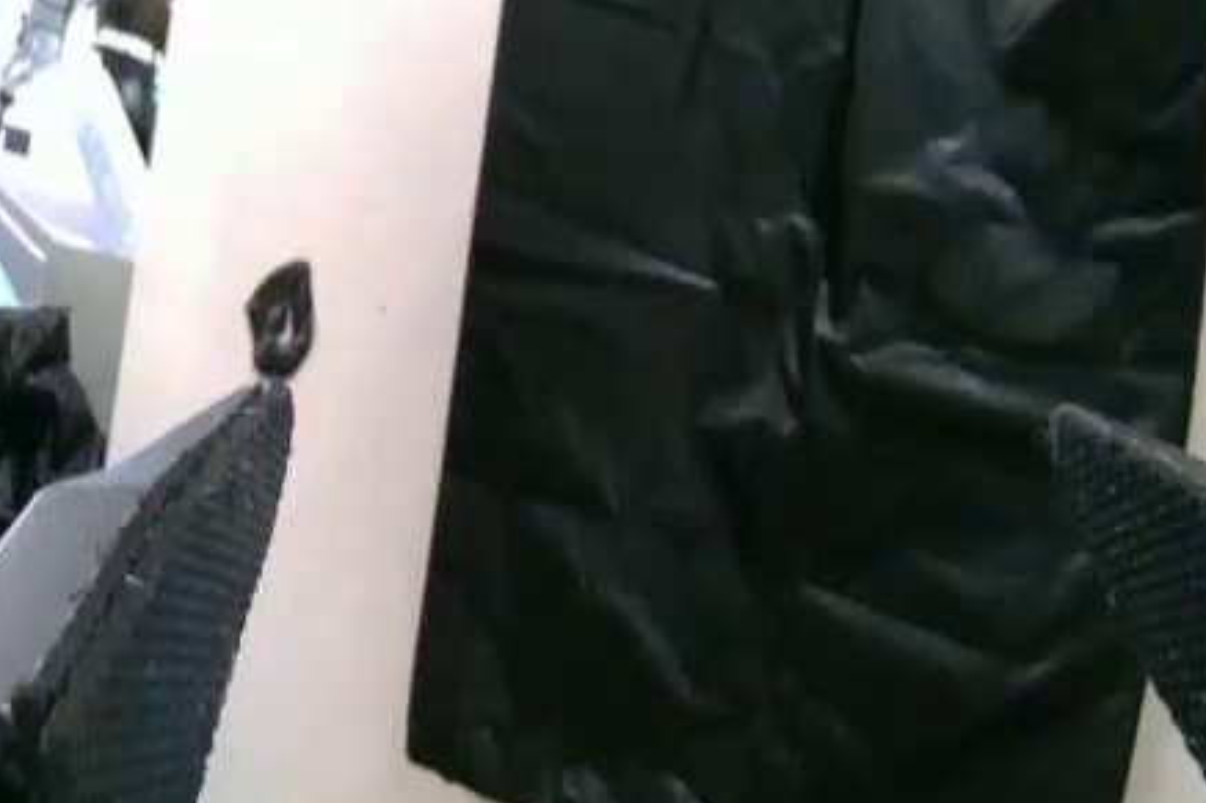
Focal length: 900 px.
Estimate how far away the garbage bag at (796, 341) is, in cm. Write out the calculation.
True size ≈ 30.3 cm
Edges: (467, 297), (1189, 394)
Size in pixels = √((1189 − 467)² + (394 − 297)²) = 728 px
Depth = focal length × true size ÷ size in pixels = 900 × 30.3 ÷ 728 = 37.5 cm
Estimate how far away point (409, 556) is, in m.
0.561
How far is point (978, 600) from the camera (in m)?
0.362
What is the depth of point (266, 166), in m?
0.659
